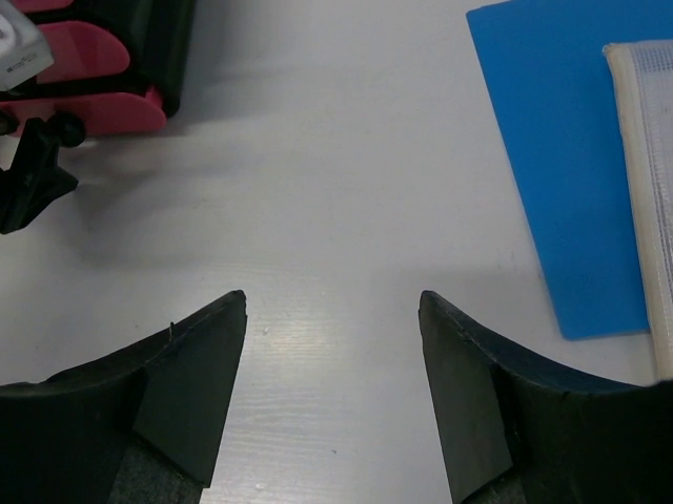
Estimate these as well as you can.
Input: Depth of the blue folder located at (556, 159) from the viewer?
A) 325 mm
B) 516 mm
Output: A) 325 mm
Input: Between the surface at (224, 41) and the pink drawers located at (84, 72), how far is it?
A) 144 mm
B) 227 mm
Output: A) 144 mm
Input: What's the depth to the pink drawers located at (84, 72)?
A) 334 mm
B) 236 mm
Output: A) 334 mm
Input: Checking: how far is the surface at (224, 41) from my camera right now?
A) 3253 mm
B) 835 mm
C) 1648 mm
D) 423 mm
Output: D) 423 mm
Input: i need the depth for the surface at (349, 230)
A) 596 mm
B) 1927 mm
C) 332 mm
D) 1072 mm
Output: C) 332 mm
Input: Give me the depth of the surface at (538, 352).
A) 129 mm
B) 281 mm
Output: B) 281 mm
